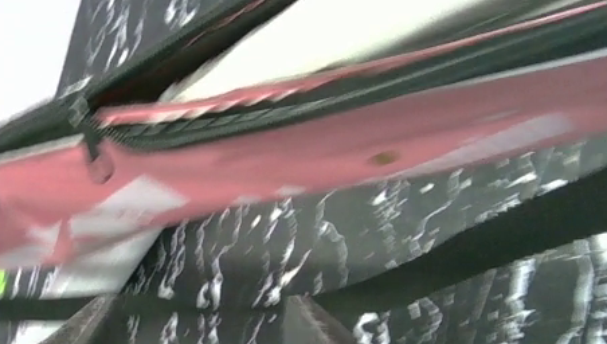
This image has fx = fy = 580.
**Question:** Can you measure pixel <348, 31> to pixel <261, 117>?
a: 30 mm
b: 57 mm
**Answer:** a

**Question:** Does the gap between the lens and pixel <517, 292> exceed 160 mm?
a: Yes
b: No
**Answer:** a

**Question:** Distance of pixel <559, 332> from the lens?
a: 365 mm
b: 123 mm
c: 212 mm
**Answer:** a

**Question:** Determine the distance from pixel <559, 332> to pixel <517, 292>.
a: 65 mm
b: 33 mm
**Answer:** b

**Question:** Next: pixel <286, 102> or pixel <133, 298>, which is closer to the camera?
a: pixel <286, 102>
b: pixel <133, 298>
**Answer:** a

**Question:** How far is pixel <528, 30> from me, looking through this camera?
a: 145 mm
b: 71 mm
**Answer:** a

